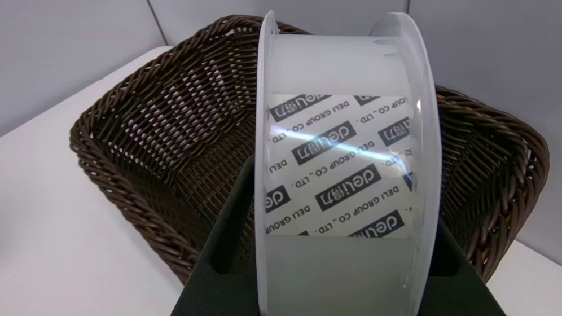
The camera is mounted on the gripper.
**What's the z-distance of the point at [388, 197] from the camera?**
About 6.9 cm.

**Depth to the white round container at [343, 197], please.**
About 7.0 cm.

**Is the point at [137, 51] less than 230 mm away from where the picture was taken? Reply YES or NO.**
NO.

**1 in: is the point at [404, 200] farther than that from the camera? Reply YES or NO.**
YES.

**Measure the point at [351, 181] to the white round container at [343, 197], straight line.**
About 0.3 cm.

